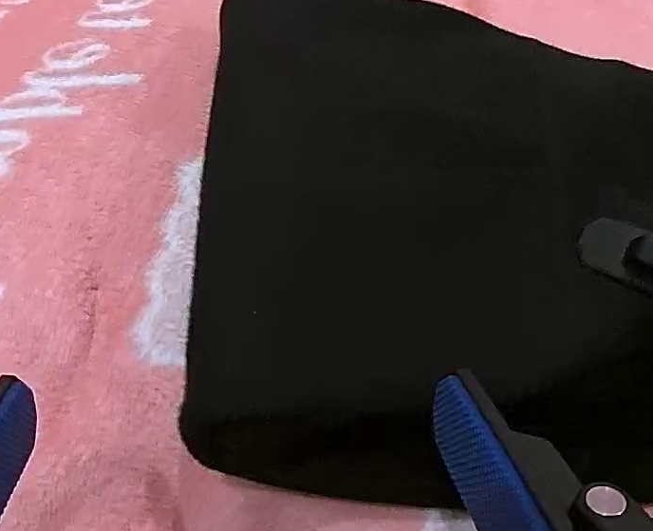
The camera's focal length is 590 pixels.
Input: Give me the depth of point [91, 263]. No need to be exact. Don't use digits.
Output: eight inches
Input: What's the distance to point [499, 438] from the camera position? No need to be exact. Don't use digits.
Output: four inches
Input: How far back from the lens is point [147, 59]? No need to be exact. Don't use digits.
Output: ten inches
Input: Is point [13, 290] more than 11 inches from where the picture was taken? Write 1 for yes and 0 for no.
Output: 0
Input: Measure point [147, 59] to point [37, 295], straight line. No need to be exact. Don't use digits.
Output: five inches
